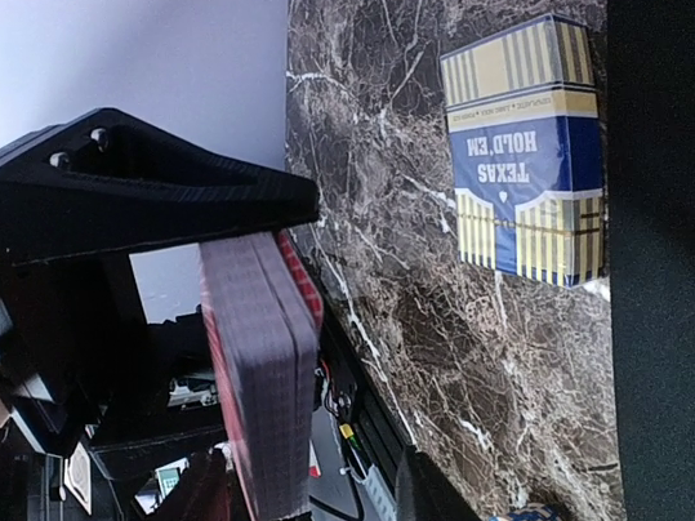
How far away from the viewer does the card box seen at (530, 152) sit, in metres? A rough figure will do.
Around 0.14 m.
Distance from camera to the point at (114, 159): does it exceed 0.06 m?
Yes.
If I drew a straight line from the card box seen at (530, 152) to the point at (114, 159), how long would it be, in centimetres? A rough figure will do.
Around 13 cm.
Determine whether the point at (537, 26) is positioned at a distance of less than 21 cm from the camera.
Yes.
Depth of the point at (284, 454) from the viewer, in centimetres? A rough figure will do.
Around 8 cm.
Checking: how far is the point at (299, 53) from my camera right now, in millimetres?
Around 400 mm.
